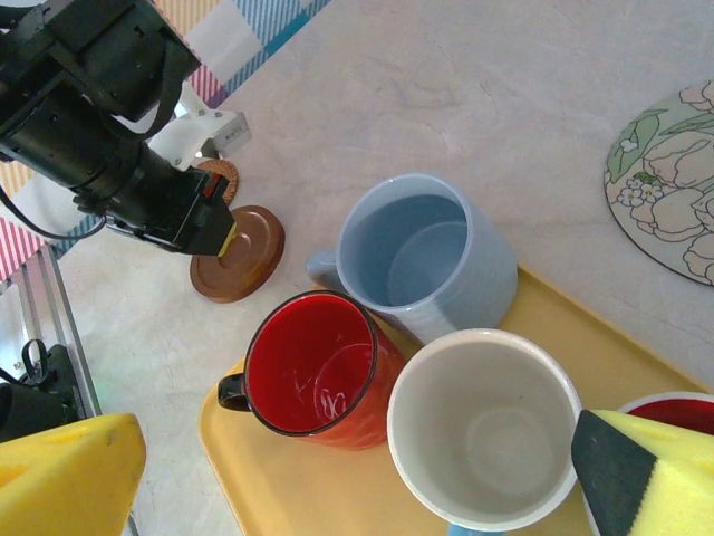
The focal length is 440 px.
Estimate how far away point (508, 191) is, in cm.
35.7
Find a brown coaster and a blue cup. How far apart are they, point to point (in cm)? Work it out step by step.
Brown coaster: at (227, 278), depth: about 43.2 cm
Blue cup: at (420, 257), depth: about 34.4 cm
Difference in the image plane: about 17.7 cm
Depth difference = 43.2 - 34.4 = 8.8 cm
Total distance = sqrt(difference in the image plane^2 + depth difference^2) = sqrt(17.7^2 + 8.8^2) = 19.8 cm
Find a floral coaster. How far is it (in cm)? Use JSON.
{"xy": [661, 159], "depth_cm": 31.5}
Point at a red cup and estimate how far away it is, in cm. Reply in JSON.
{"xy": [324, 367], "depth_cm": 33.5}
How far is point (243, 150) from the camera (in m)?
0.540
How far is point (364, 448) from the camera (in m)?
0.296
